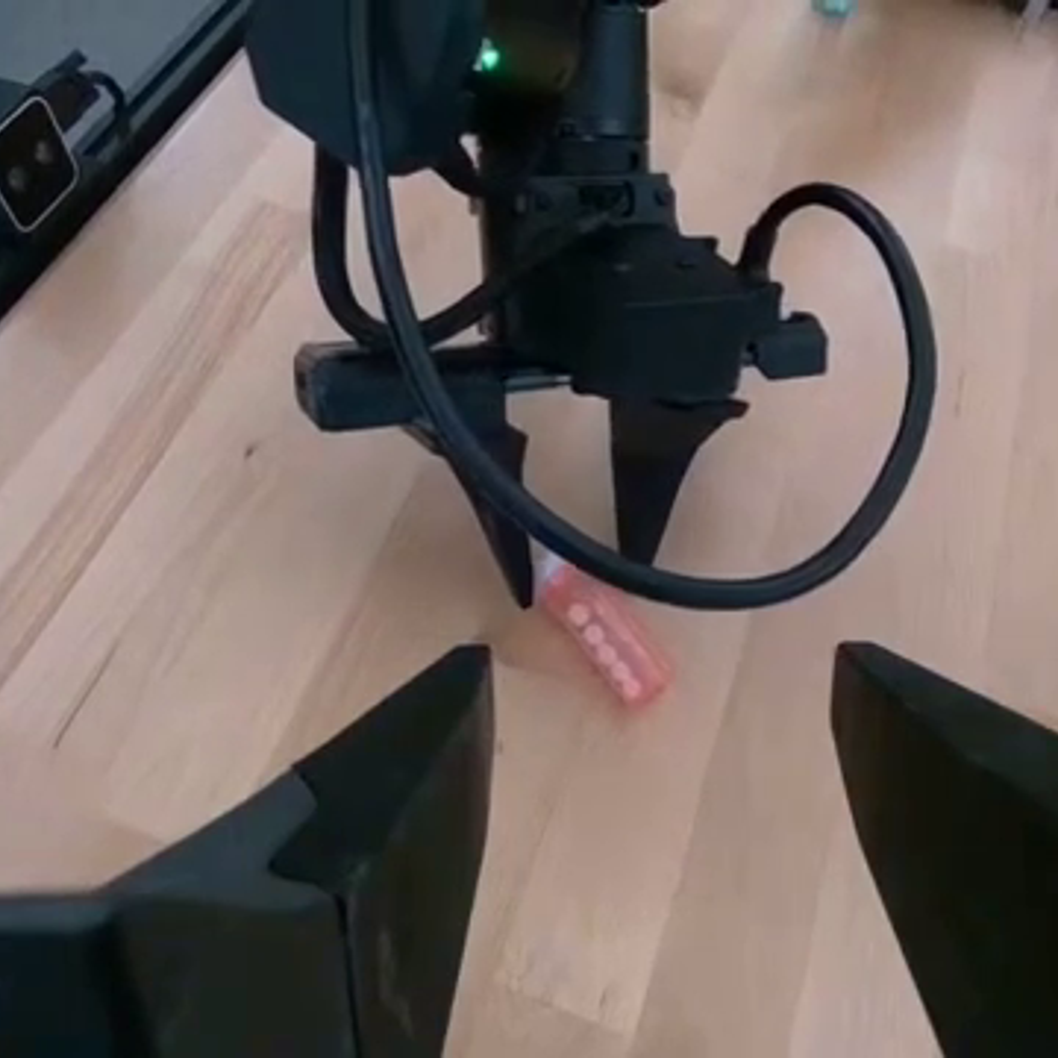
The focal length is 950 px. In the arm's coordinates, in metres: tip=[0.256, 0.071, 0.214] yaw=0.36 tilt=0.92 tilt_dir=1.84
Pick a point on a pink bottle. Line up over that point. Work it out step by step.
Pink bottle: pixel (592, 612)
Going straight down, the gripper lands at: (521, 952)
Error right in the picture ≈ 0.023 m
Error up in the picture ≈ 0.118 m
Picture right, in the arm's axes = (cos(yaw), sin(yaw)) = (cos(0.36), sin(0.36)) = (0.936, 0.352)
Picture up, in the arm's axes = (-sin(yaw), cos(yaw)) = (-0.352, 0.936)
Move = error right * picture right + error up * picture up = 0.023 * (0.936, 0.352) + 0.118 * (-0.352, 0.936) = (-0.020, 0.119) m
New position = tip + move = (0.256, 0.071) + (-0.020, 0.119) = (0.236, 0.190) m
Distance to move = sqrt((-0.020)^2 + 0.119^2) = 0.121 m
Lined up to begin with (within 0.02 m)? 0.121 >= 0.02, so no
